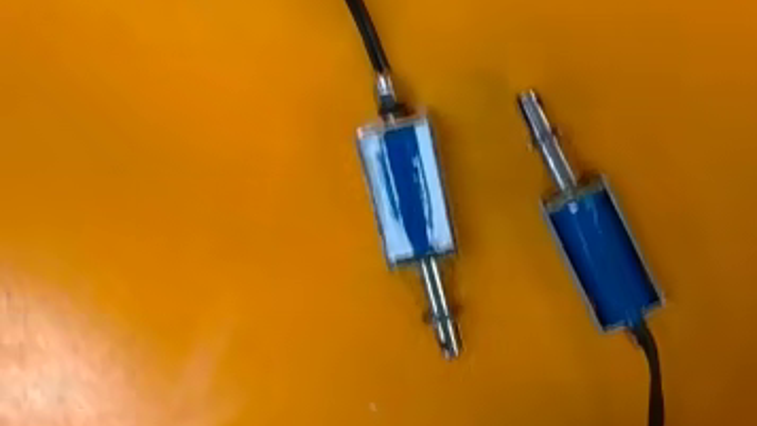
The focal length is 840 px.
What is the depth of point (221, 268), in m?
0.19
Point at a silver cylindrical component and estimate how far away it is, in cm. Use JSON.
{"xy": [541, 132], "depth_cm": 17.1}
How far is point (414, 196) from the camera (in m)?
0.17
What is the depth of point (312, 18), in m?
0.17
